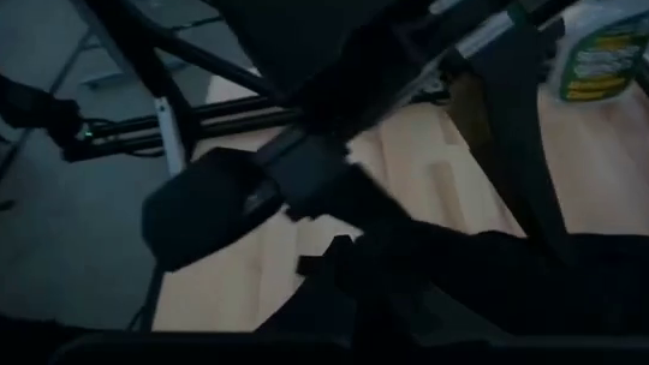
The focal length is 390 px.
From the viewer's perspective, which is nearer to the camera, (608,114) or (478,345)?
(478,345)

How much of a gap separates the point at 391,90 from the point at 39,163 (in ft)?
8.296

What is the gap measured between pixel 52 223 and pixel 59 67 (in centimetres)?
135.1

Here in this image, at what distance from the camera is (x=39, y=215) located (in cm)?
184.7

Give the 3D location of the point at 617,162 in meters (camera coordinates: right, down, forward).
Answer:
(0.388, -0.026, 0.519)

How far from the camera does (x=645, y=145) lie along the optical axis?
52.5 centimetres

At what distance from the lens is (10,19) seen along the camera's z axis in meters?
3.281

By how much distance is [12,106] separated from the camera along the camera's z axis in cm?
62.3

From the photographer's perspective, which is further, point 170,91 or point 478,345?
point 170,91

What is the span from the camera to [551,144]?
55.8cm

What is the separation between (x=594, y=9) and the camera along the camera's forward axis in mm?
489

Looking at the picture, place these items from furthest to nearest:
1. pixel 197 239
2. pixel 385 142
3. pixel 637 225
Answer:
1. pixel 385 142
2. pixel 637 225
3. pixel 197 239

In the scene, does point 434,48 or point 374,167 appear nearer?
point 434,48

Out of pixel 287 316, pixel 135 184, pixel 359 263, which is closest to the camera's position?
pixel 287 316

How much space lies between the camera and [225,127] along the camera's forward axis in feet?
2.308

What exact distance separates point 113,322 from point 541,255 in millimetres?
1606

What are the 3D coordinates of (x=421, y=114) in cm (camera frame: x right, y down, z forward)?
(15.8, -11.1, 64.3)

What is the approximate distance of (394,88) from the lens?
129 mm

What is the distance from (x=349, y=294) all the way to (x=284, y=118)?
63.1 cm

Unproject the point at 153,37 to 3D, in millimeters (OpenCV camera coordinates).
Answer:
(-246, -208, 554)

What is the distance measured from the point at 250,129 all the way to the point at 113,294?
1170 millimetres

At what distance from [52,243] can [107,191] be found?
0.322 meters

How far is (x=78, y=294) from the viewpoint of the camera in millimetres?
1521
